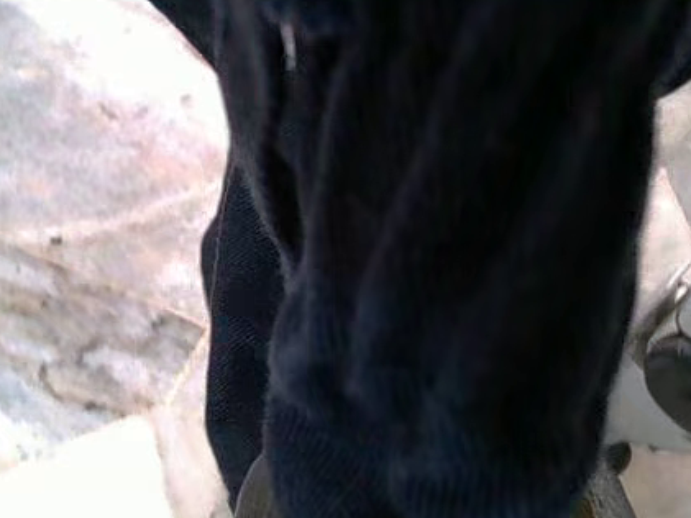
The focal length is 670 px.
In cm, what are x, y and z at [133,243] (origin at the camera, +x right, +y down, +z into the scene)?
(-23.0, -1.6, 73.4)

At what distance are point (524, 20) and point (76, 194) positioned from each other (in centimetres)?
75.3

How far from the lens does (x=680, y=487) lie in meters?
0.70

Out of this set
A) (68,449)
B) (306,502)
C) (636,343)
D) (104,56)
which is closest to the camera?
(306,502)

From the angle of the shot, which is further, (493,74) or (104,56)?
(104,56)

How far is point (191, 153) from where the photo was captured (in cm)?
76.9

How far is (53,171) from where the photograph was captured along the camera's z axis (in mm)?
752

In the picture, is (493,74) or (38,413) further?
(38,413)

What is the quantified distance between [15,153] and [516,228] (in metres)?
0.80

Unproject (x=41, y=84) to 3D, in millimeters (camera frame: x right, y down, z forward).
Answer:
(-348, -200, 781)

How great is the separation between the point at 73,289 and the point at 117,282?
0.152ft

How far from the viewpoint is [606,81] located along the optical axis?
65 millimetres

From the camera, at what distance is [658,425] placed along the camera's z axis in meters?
0.44

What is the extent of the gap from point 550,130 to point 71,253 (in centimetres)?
73.2

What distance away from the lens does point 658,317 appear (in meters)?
0.41

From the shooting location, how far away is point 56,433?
2.205 feet

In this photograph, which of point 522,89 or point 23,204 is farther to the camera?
point 23,204

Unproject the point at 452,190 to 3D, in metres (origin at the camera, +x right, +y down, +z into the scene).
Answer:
(0.011, -0.007, 0.067)

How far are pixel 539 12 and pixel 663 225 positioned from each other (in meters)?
0.82

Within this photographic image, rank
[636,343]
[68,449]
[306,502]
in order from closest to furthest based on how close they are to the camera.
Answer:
[306,502], [636,343], [68,449]

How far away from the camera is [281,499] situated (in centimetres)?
6.1

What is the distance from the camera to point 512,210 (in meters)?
0.07

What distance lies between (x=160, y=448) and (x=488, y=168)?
67.3 centimetres
